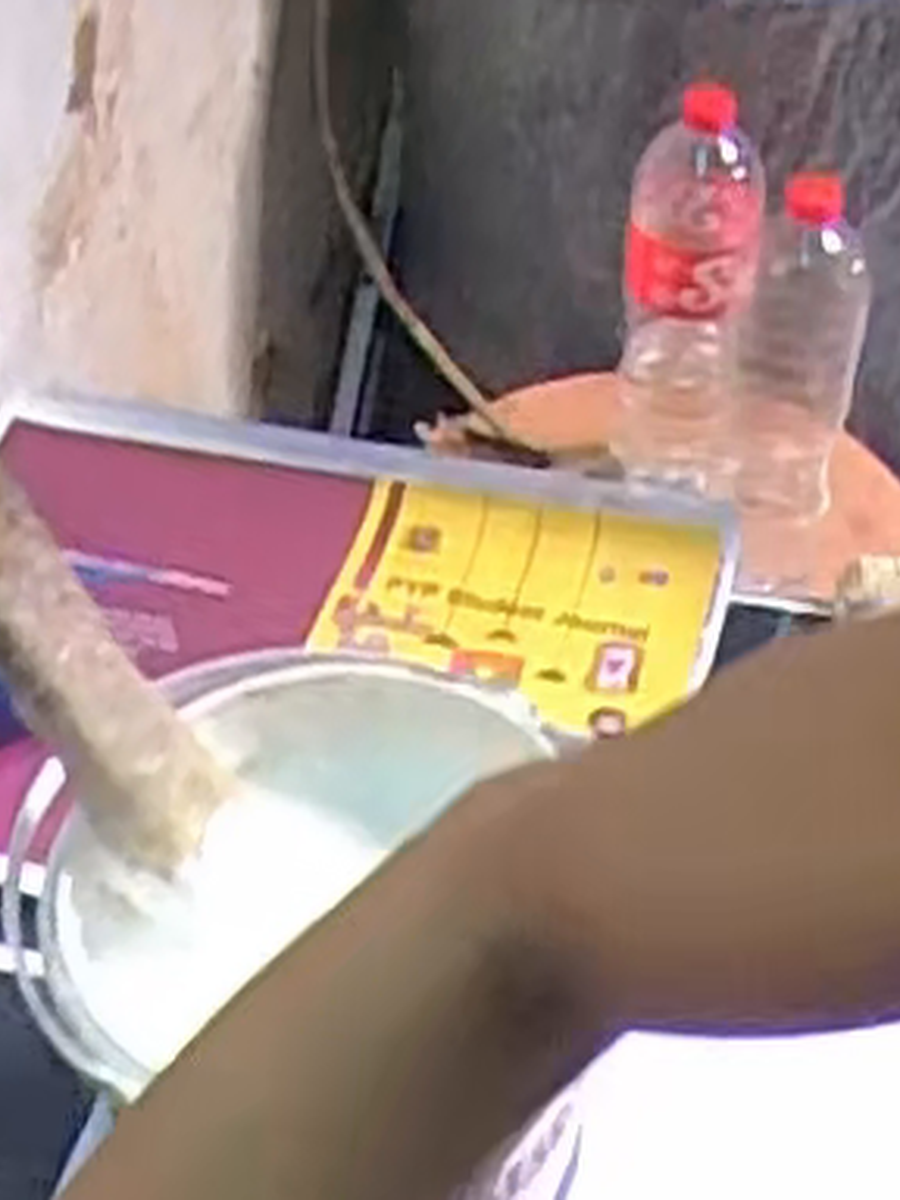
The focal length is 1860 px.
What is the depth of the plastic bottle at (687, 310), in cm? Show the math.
Endpoints: (711, 81), (661, 484)
Actual span ~ 26.4 cm
Span in pixels = sqrt((711 - 661)**2 + (484 - 81)**2) = 406 px
Distance = focal length * actual span / span in pixels = 1860 * 26.4 / 406 = 120.9 cm
